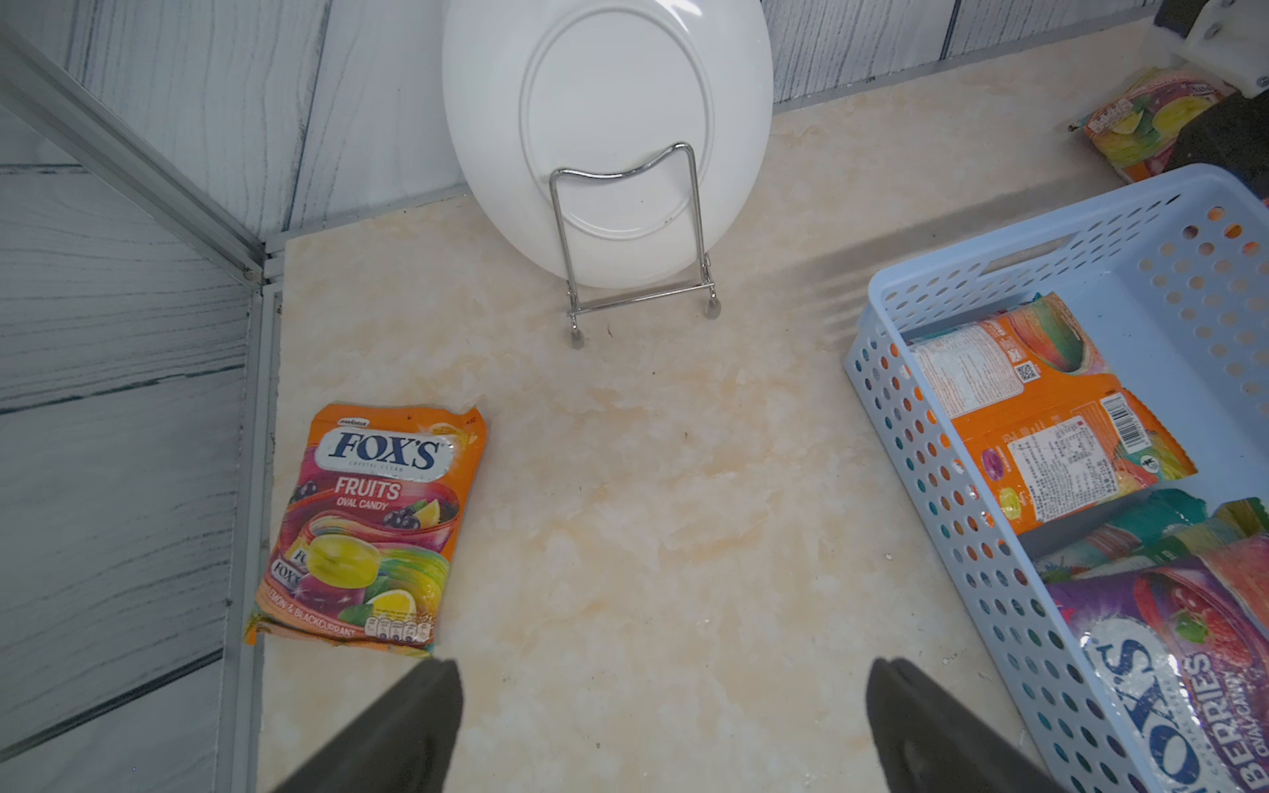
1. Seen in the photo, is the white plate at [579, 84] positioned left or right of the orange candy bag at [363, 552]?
Right
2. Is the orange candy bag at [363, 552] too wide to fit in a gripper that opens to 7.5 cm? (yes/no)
Yes
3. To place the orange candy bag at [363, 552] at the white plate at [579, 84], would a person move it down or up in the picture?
Up
